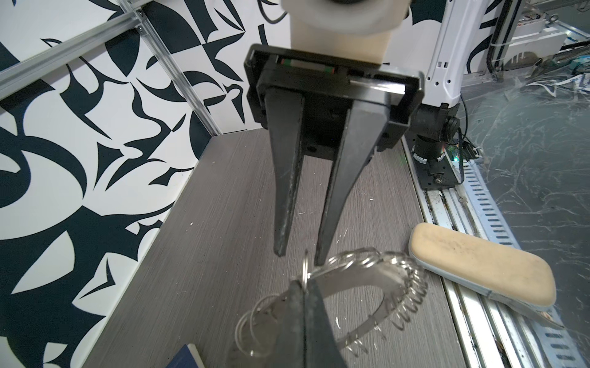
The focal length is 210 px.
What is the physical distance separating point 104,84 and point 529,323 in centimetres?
97.9

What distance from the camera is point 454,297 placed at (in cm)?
33.0

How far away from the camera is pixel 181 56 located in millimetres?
721

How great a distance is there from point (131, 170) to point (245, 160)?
0.32 m

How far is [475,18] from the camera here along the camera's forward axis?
12.54 inches

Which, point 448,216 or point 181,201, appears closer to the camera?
point 448,216

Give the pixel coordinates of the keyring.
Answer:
(367, 280)

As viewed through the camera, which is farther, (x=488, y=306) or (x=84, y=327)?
(x=84, y=327)

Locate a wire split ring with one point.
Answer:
(305,264)

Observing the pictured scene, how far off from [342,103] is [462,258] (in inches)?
13.50

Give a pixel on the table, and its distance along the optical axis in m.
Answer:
[207,255], 0.510 m

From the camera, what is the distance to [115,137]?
561 millimetres

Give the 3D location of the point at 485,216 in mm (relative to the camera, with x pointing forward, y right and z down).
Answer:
(390, 346, 73)

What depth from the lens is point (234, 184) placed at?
2.137 feet

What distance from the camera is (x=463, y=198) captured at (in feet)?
1.37

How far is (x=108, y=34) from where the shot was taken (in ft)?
1.78

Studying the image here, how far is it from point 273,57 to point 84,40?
2.197ft

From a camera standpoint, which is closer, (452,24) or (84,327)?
(452,24)

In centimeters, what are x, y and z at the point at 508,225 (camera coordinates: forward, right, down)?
(37.0, 36.9, 8.4)

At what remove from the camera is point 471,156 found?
18.59 inches
